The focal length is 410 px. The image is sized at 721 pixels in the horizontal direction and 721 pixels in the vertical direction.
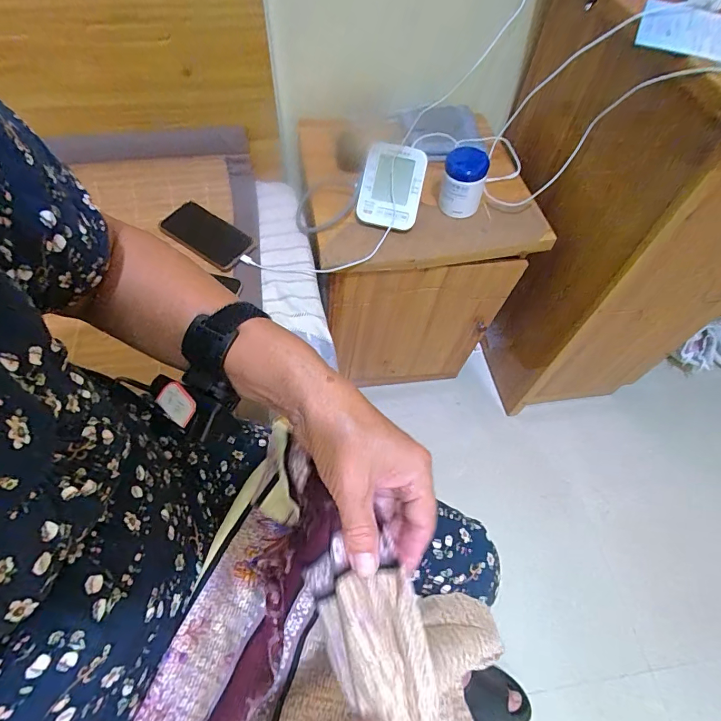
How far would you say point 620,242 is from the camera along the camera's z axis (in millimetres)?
689

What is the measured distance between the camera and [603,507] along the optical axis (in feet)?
3.222

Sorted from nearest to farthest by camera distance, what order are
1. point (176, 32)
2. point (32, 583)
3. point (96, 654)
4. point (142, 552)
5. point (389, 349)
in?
point (32, 583) < point (96, 654) < point (142, 552) < point (176, 32) < point (389, 349)

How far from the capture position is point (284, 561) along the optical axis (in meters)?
0.334

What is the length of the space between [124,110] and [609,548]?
1277 mm

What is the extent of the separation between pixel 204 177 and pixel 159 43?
0.192 meters

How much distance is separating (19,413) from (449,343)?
87.2 centimetres

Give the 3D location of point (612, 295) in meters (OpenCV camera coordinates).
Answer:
(0.427, -0.110, 0.697)

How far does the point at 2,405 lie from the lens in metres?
0.183

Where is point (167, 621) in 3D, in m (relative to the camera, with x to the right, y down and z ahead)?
(-0.128, 0.173, 0.274)

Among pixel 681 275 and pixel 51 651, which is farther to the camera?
pixel 681 275

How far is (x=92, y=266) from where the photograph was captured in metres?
0.264

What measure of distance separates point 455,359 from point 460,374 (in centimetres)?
8.1

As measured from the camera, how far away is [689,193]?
52.3 cm

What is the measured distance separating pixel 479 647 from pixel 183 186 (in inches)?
31.08

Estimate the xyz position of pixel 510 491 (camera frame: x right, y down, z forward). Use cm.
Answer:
(37.5, 32.8, 103.1)

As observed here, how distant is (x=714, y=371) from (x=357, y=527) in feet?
4.740

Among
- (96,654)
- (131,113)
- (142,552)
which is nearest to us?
(96,654)

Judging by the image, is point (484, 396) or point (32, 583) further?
point (484, 396)

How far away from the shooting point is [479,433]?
1.079 meters

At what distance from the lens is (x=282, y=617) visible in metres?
0.331

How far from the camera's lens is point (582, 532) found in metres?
0.958

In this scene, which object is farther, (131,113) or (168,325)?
(131,113)
